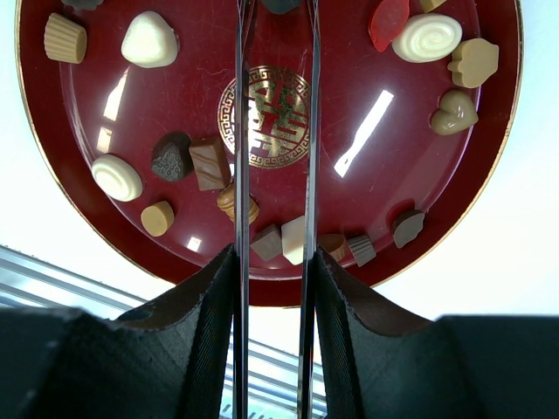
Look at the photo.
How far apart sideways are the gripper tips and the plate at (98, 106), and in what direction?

Should be 4.8 in left.

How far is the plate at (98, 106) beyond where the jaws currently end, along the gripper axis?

That'd be 4.7 in.

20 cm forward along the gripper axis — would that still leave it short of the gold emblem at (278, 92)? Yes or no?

no

